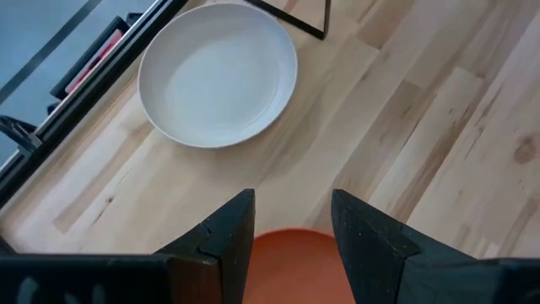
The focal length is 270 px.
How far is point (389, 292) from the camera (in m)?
0.065
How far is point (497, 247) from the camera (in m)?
0.280
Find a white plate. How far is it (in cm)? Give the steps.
Location: (218, 71)
Endpoints: (139, 75), (296, 75)
Span in the image = 296 − 139 = 157 px
Real span ≈ 19.8 cm
Depth = focal length × real span ÷ span in the image = 270 × 19.8 ÷ 157 = 34.1 cm
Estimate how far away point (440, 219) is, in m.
0.292
